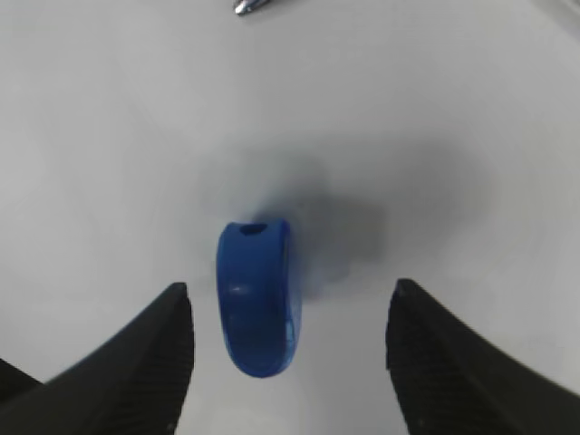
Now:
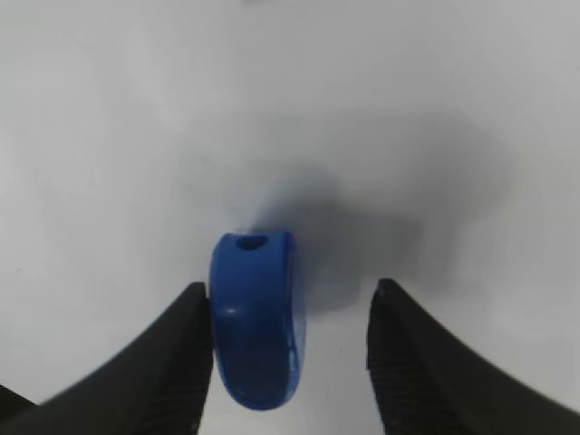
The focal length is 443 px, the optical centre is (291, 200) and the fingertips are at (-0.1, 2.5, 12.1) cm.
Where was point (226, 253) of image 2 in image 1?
[230, 238]
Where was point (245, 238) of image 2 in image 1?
[247, 226]
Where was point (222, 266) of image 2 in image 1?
[227, 250]
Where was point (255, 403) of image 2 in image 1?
[256, 369]
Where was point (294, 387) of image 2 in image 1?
[291, 354]
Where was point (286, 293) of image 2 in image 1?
[282, 273]
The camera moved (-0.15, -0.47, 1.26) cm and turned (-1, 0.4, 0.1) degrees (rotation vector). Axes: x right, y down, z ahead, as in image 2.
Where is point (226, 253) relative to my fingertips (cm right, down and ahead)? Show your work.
Same point in image 1: (230, 238)
Lens distortion: small
Corrected for the turn = (230, 238) rotated by (1, -0.4, -0.1) degrees = (227, 230)
Shift in y = 230 - 253 = -23 px
Pixels from centre = 230 - 200 = 30 px
Depth = (focal length * move down - pixels from centre * move ahead) / shift = (443 * (-0.47) - 30 * 1.26) / (-23) = (-208.21 - 37.8) / (-23) = -246.01 / (-23) = 10.7 cm
Right of the camera = (x - centre x) * depth / focal length = (226 - 291) * 10.7 / 443 = -1.6 cm
Down from the camera = (y - centre y) * depth / focal length = (253 - 200) * 10.7 / 443 = 1.3 cm
Offset = (right, down, depth) - fingertips = (-1.6, 1.3, 10.7) - (-0.1, 2.5, 12.1) = (-1.5, -1.2, -1.4) cm
Between the fingers? maybe
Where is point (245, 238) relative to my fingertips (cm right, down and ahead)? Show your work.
Same point in image 1: (247, 226)
Lens distortion: small
Corrected for the turn = (247, 226) rotated by (1, -0.4, -0.1) degrees = (244, 218)
Shift in y = 218 - 238 = -20 px
Pixels from centre = 218 - 200 = 18 px
Depth = (focal length * move down - pixels from centre * move ahead) / shift = (443 * (-0.47) - 18 * 1.26) / (-20) = (-208.21 - 22.68) / (-20) = -230.89 / (-20) = 11.5 cm
Right of the camera = (x - centre x) * depth / focal length = (245 - 291) * 11.5 / 443 = -1.2 cm
Down from the camera = (y - centre y) * depth / focal length = (238 - 200) * 11.5 / 443 = 1.0 cm
Offset = (right, down, depth) - fingertips = (-1.2, 1.0, 11.5) - (-0.1, 2.5, 12.1) = (-1.1, -1.5, -0.6) cm
Between the fingers? maybe
